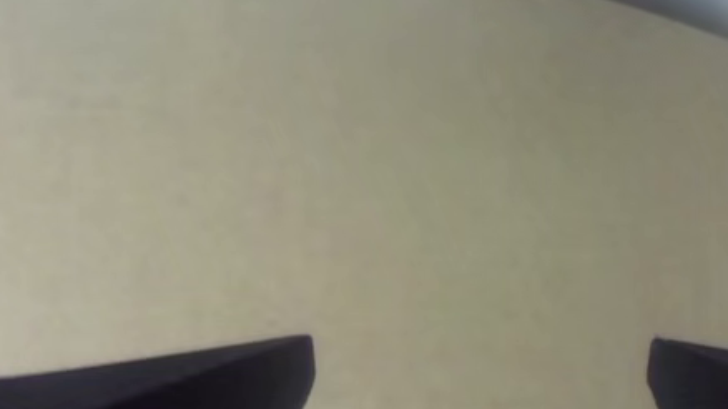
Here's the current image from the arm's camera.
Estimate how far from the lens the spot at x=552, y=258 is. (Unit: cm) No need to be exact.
Roughly 30cm

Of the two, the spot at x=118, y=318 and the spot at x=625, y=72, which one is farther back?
The spot at x=625, y=72

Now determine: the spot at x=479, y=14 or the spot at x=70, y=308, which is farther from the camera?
The spot at x=479, y=14

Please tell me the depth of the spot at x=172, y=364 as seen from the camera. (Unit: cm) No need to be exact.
Roughly 8cm

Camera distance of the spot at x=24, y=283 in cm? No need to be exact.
Roughly 21cm

